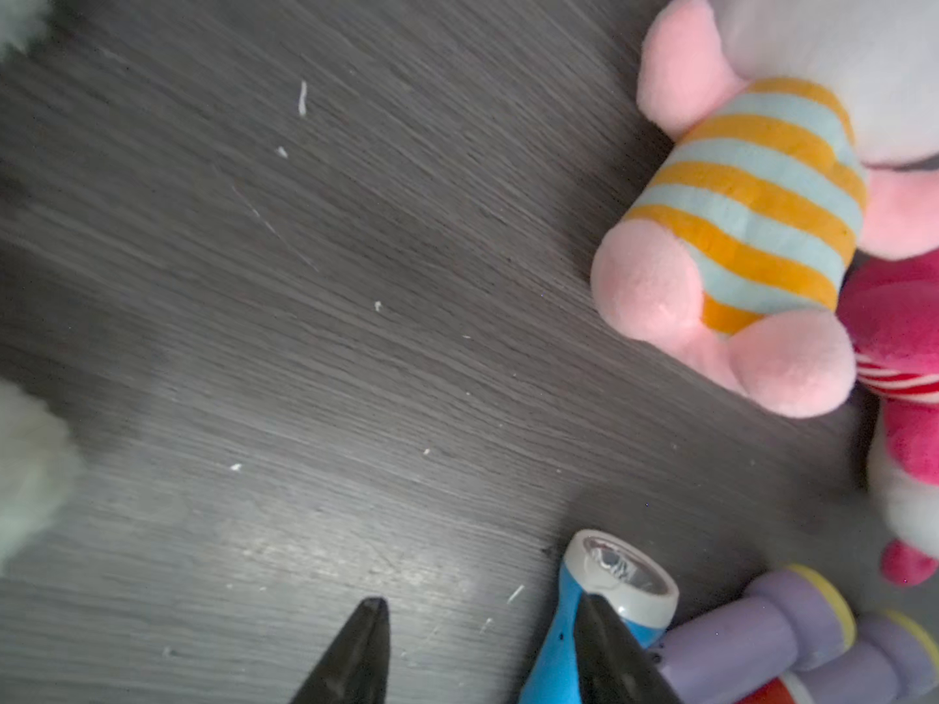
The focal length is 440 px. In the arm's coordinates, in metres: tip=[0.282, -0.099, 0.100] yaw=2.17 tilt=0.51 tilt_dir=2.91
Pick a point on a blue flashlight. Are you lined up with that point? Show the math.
Blue flashlight: pixel (604, 567)
Spot straight below the gripper: (394, 485)
Gap right in the picture ≈ 0.082 m
Gap up in the picture ≈ -0.036 m
Picture right, in the arm's axes = (cos(yaw), sin(yaw)) = (cos(2.17), sin(2.17)) = (-0.564, 0.826)
Picture up, in the arm's axes = (-sin(yaw), cos(yaw)) = (-0.826, -0.564)
Move = gap right * picture right + gap up * picture up = 0.082 * (-0.564, 0.826) + (-0.036) * (-0.826, -0.564) = (-0.017, 0.088) m
New position = tip + move = (0.282, -0.099) + (-0.017, 0.088) = (0.265, -0.011) m
Length of the move = sqrt((-0.017)^2 + 0.088^2) = 0.090 m
Lined up (within 0.02 m)? 0.090 >= 0.02, so no
